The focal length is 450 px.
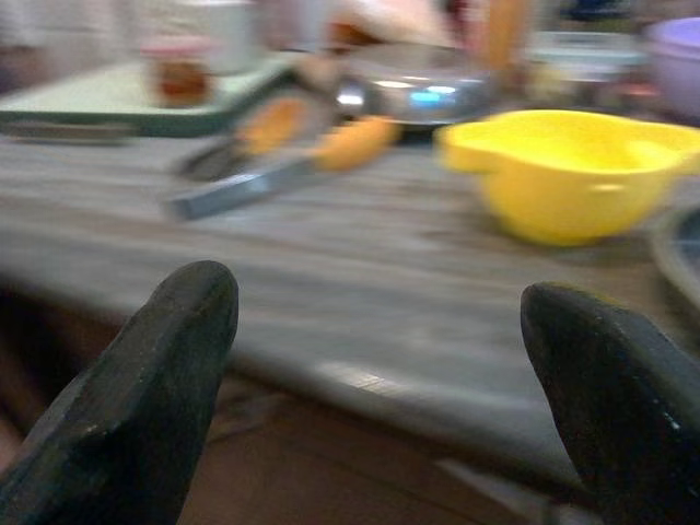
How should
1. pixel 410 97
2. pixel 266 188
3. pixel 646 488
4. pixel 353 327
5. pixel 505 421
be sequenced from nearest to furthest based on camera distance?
1. pixel 646 488
2. pixel 505 421
3. pixel 353 327
4. pixel 266 188
5. pixel 410 97

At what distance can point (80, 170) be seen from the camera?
383 millimetres

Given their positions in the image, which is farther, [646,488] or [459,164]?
[459,164]

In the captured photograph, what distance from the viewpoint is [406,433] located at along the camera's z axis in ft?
0.62

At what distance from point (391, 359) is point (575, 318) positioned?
123 millimetres

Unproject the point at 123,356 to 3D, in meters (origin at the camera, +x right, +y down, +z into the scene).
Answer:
(-0.033, 0.014, 0.064)

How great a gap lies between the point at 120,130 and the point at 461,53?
339mm

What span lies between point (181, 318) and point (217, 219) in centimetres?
24.1

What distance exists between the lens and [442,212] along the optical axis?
0.974 ft

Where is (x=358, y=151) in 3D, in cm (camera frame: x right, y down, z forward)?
(0.2, -8.3, 34.4)

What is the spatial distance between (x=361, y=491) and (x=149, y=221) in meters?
0.71

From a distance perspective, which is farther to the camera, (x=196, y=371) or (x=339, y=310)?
(x=339, y=310)

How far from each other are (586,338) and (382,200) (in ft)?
0.80

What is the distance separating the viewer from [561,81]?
45.6cm

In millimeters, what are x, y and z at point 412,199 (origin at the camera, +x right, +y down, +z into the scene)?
(40, -42, 313)

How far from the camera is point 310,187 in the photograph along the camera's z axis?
33.3 cm

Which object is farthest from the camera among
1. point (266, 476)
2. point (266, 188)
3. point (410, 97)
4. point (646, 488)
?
point (266, 476)

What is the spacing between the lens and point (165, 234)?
0.948 feet

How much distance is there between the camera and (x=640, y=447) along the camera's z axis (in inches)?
2.48

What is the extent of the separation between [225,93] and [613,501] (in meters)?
0.50

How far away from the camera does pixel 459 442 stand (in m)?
0.18

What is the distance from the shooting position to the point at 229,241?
0.28 metres
